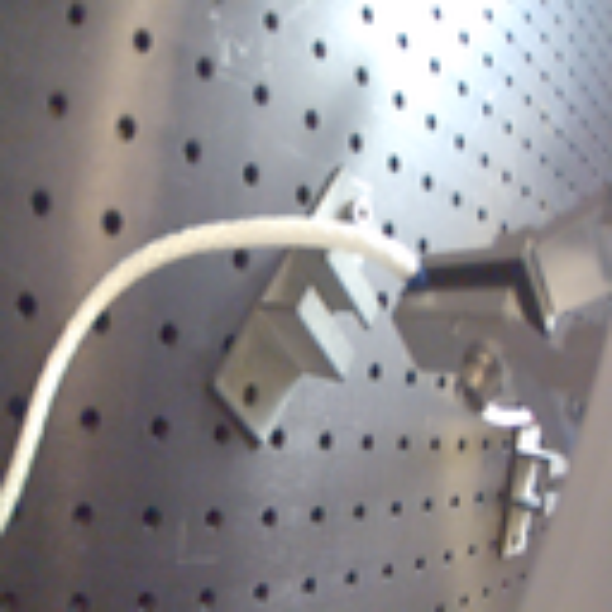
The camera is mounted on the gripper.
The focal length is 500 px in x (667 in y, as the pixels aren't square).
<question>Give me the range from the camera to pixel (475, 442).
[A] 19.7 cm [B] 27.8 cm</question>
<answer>[B]</answer>
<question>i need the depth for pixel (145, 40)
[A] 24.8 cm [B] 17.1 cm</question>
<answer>[B]</answer>
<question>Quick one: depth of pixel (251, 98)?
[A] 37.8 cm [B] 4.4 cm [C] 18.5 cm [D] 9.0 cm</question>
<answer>[C]</answer>
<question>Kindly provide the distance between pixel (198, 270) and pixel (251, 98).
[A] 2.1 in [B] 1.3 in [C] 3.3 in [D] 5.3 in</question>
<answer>[A]</answer>
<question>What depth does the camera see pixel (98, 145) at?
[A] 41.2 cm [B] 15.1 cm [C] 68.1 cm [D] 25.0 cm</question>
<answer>[B]</answer>
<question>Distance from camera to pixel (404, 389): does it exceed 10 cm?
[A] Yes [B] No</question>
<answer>[A]</answer>
